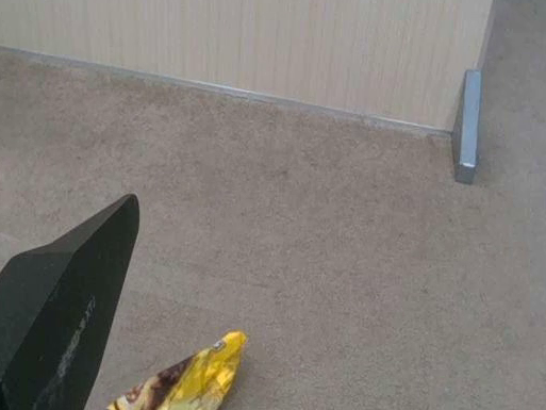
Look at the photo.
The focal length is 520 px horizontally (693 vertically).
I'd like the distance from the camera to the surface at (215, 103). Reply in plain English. The surface at (215, 103) sits 1042 millimeters from the camera.
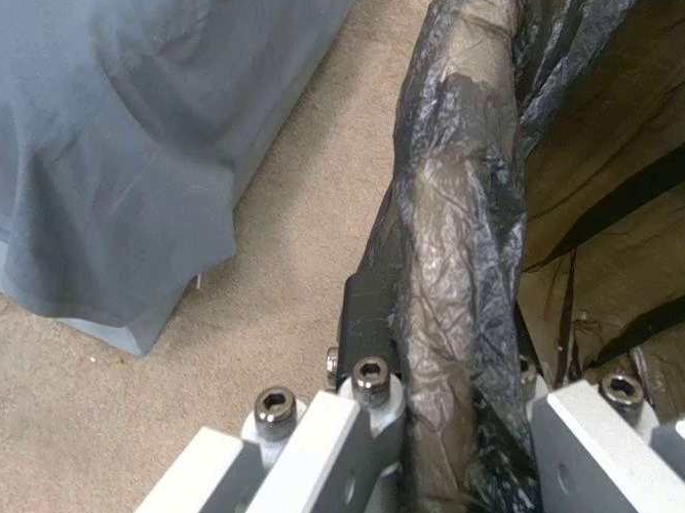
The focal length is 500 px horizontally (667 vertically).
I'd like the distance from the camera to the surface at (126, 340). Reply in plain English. The surface at (126, 340) sits 605 millimeters from the camera.
